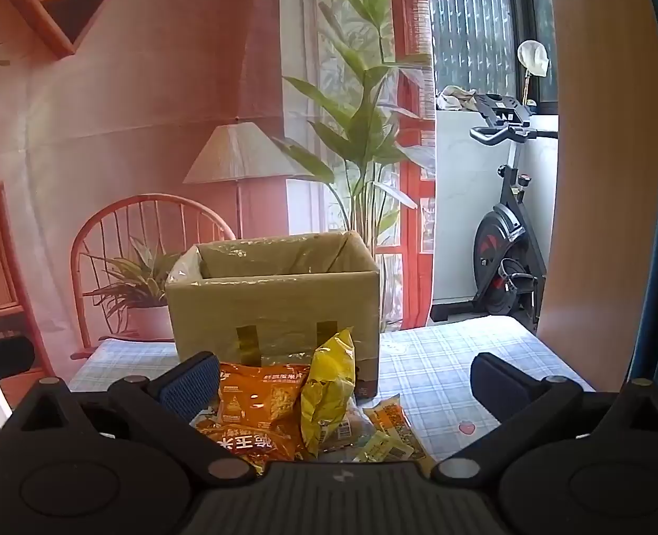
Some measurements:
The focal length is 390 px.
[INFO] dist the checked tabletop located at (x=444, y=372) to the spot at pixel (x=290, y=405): 12.4 inches.
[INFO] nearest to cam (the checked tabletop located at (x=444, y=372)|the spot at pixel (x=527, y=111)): The checked tabletop located at (x=444, y=372).
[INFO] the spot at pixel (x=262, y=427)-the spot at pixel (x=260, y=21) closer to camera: The spot at pixel (x=262, y=427).
